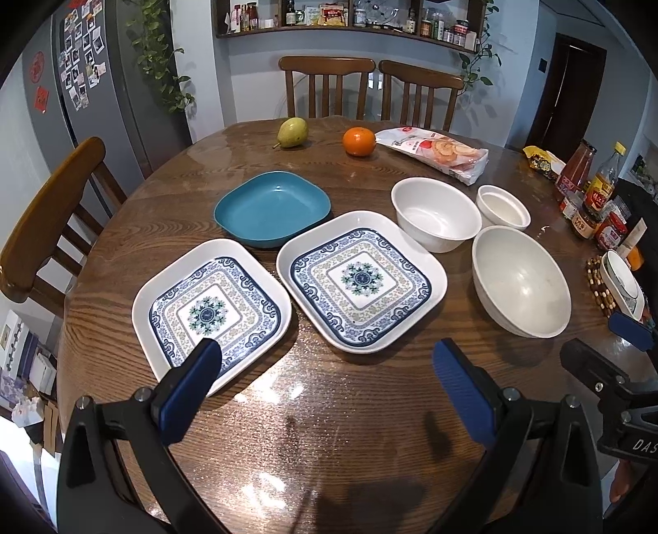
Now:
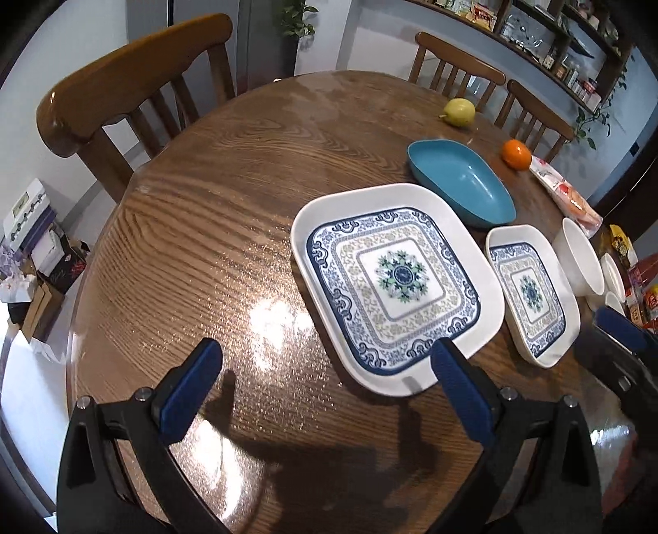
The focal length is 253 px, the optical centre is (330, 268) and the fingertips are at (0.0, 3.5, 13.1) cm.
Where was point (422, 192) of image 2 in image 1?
[219, 242]
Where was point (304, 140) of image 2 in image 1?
[153, 235]
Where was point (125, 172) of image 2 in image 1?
[60, 299]
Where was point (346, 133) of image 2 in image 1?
[183, 212]
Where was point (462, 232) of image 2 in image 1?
[253, 261]
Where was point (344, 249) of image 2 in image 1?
[169, 311]
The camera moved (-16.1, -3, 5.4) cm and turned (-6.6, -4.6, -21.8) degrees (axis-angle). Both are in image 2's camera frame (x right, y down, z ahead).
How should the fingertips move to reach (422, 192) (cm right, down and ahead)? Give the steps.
In image 1: (219, 242)
Lens distortion: too large to triangulate
Depth by eye ≈ 21.2 cm
Right of the camera ≈ 8.4 cm
Down from the camera ≈ -7.0 cm
Offset = (right, down, depth) - fingertips = (8.4, -7.0, 21.2) - (0.0, 3.5, 13.1) = (8.4, -10.5, 8.1) cm
Would the fingertips close on that exact spot? no
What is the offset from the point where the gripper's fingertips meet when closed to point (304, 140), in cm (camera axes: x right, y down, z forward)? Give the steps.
In image 1: (153, 235)
Lens distortion: too large to triangulate
Depth by eye ≈ 25.1 cm
Right of the camera ≈ -2.8 cm
Down from the camera ≈ -14.1 cm
Offset = (right, down, depth) - fingertips = (-2.8, -14.1, 25.1) - (0.0, 3.5, 13.1) = (-2.8, -17.6, 12.0) cm
Would the fingertips close on that exact spot? no
